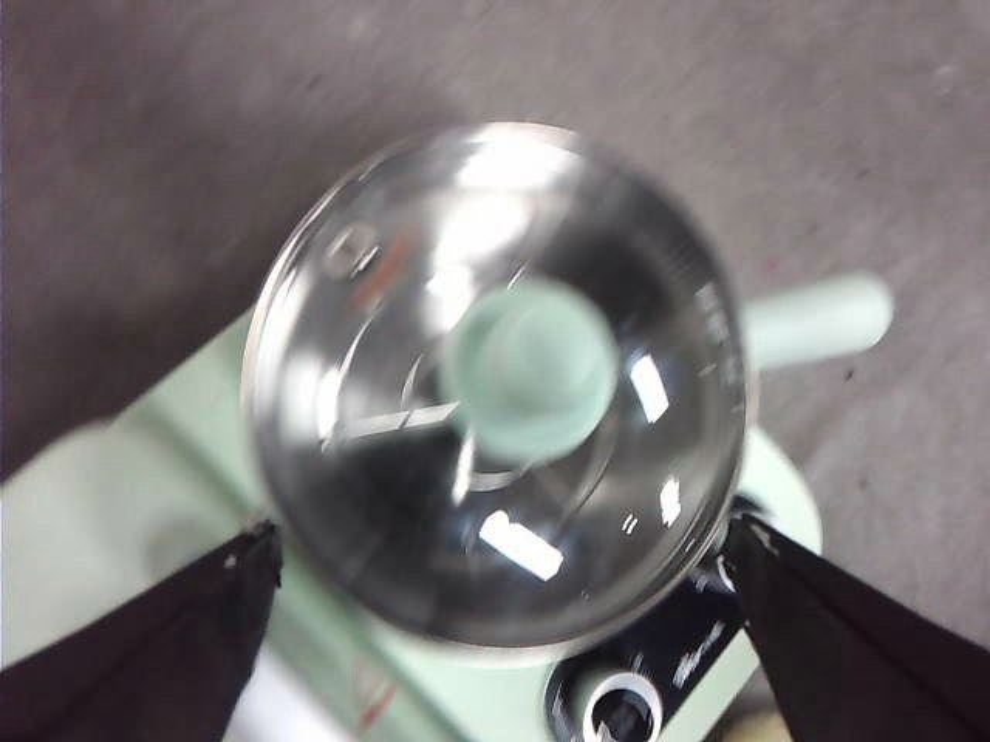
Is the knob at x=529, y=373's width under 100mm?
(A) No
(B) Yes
(B)
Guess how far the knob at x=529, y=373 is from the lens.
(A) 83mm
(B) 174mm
(B)
